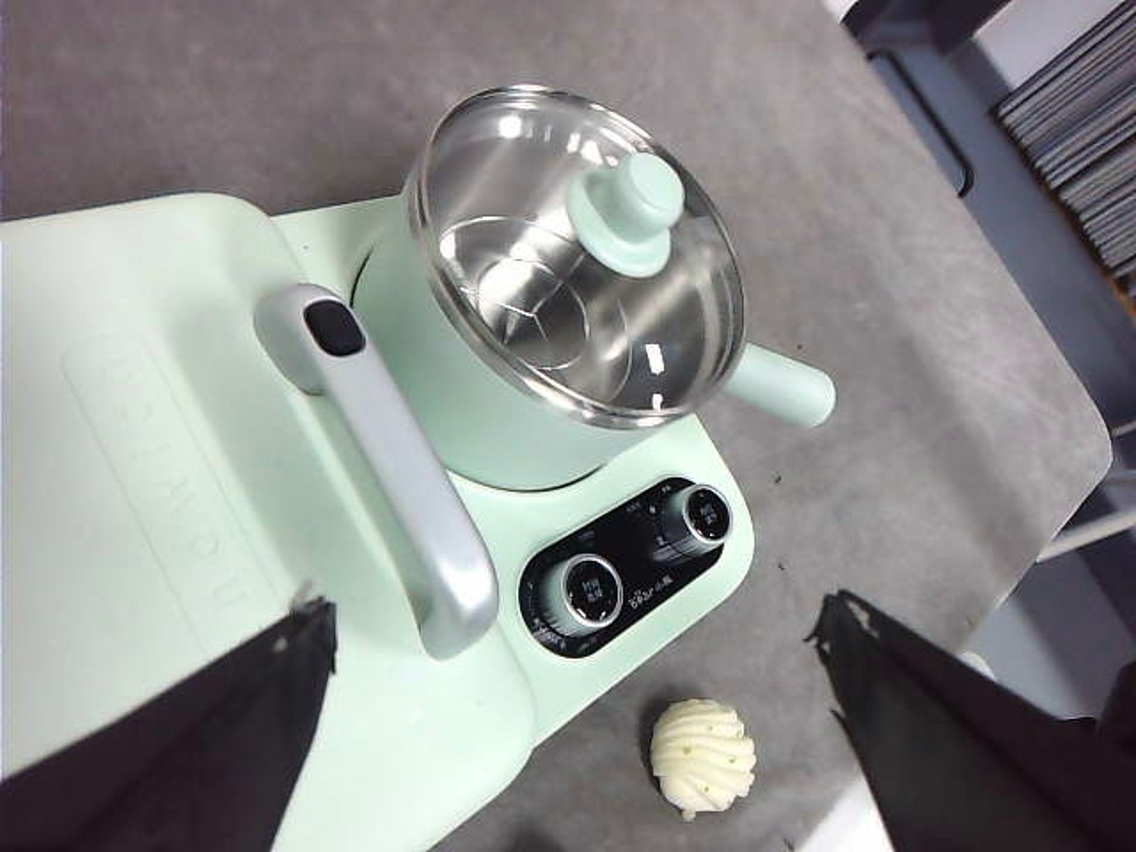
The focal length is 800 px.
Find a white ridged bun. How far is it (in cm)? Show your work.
Position in the image: (703, 758)
Opposite edges: (653, 772), (751, 739)
Size in the image = √((751 - 653)² + (772 - 739)²) = 103 px
True size ≈ 5.2 cm
Depth = focal length × true size / size in the image = 800 × 5.2 / 103 = 40.4 cm
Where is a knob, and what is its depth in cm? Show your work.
Position in the image: (581, 590)
Opposite edges: (540, 594), (622, 594)
Size in the image = 622 - 540 = 82 px
True size ≈ 3.6 cm
Depth = focal length × true size / size in the image = 800 × 3.6 / 82 = 35.1 cm
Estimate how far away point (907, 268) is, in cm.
75.0
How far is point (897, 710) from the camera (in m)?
0.097
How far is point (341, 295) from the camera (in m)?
0.368
